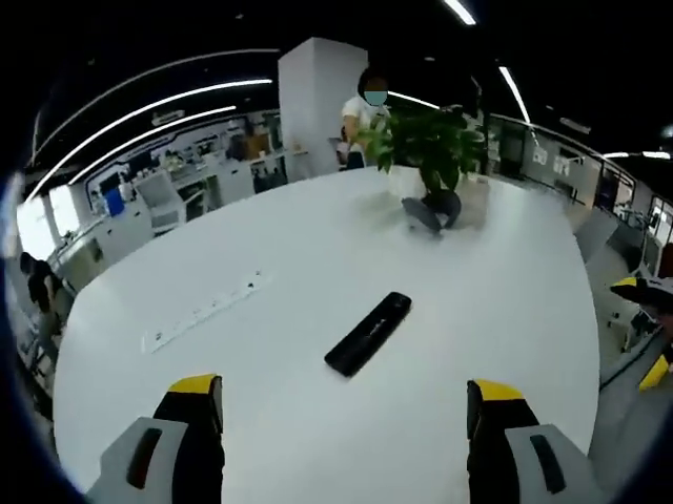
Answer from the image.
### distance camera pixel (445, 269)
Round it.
I'd estimate 38 centimetres.

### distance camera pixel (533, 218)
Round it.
I'd estimate 61 centimetres.

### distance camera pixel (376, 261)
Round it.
I'd estimate 41 centimetres.

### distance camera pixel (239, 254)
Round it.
I'd estimate 46 centimetres.

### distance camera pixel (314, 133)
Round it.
I'd estimate 235 centimetres.

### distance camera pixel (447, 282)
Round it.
I'd estimate 35 centimetres.

